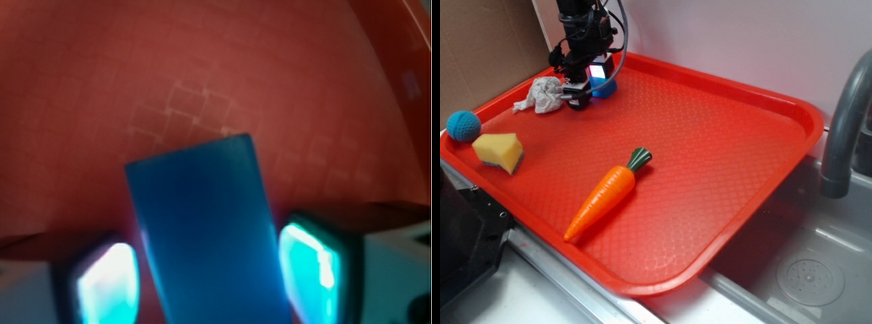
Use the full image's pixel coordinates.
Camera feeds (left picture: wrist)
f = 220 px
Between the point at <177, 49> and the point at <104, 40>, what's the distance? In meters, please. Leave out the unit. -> 0.024
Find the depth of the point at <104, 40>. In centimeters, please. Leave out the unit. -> 6.9
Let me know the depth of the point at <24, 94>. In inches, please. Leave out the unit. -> 2.7
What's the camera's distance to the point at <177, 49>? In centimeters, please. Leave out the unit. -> 7.0
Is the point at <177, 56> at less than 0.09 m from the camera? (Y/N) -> Y
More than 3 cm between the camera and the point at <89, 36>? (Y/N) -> Y
